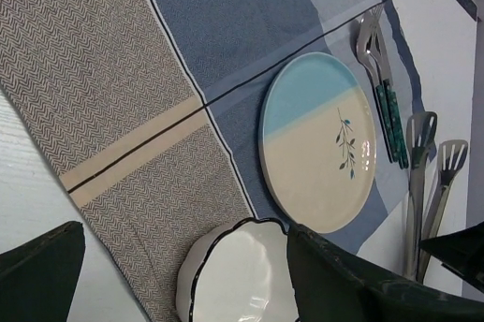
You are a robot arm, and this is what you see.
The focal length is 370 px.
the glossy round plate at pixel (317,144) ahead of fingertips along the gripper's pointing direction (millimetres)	231
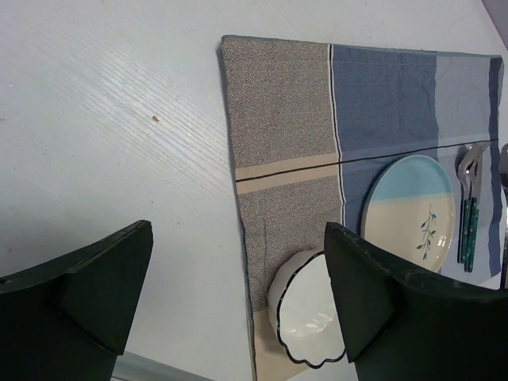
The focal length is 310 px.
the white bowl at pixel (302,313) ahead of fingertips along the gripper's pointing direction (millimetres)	49
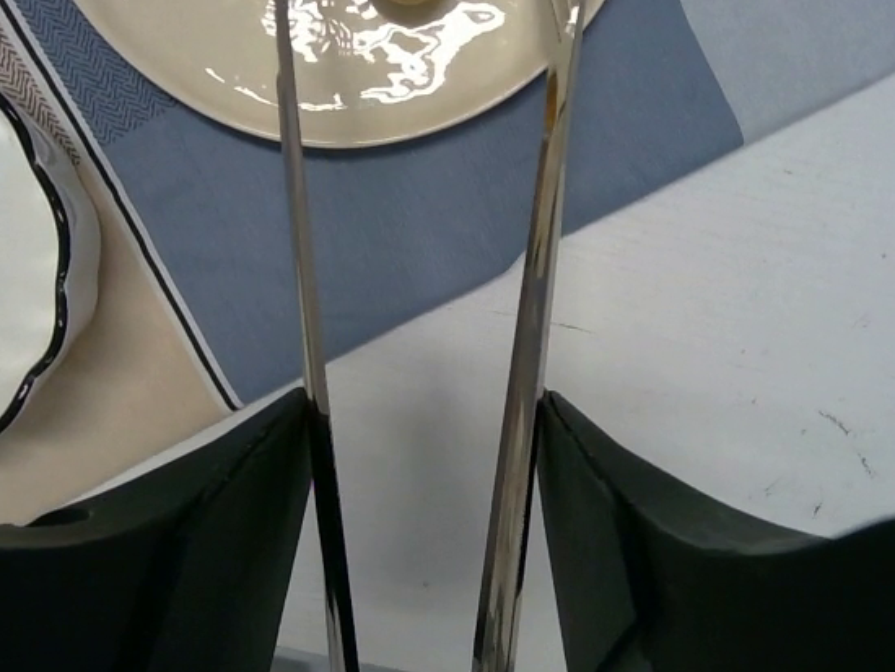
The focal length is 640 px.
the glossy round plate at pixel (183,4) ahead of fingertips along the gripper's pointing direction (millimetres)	141
